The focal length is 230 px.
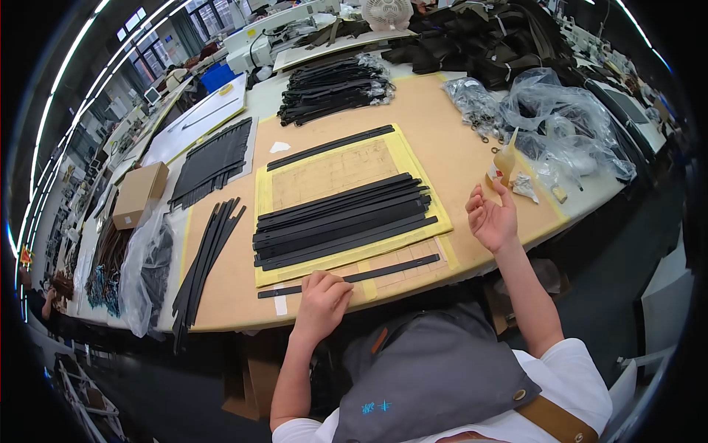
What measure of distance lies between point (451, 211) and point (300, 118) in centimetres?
60.6

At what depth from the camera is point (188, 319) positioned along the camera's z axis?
44.3 centimetres

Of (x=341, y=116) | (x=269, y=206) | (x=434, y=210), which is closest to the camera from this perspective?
(x=434, y=210)

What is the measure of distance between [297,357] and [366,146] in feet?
1.812

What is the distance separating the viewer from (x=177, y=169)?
80.6cm

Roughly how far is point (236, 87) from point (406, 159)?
116.4 cm

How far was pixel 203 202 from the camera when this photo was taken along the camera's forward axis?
2.159ft

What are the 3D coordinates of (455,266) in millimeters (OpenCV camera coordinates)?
(201, 99, 421)

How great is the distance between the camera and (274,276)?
18.67 inches

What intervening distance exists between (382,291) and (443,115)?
59.9 cm

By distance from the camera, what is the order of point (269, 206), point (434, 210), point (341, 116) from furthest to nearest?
point (341, 116), point (269, 206), point (434, 210)

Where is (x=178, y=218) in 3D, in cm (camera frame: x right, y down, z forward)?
(-66.7, 0.5, 65.3)

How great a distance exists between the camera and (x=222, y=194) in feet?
2.174

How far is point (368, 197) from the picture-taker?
0.525 meters

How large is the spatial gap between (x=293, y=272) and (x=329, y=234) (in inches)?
4.54

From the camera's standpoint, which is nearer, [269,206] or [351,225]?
[351,225]

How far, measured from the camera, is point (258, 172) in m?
0.662

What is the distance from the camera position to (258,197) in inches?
23.93

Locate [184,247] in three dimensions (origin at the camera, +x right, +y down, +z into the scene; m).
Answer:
(-0.565, 0.100, 0.579)

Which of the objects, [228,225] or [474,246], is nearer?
[474,246]

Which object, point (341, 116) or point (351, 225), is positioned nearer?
point (351, 225)

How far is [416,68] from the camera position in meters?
0.805

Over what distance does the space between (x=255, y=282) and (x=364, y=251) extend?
26.7cm
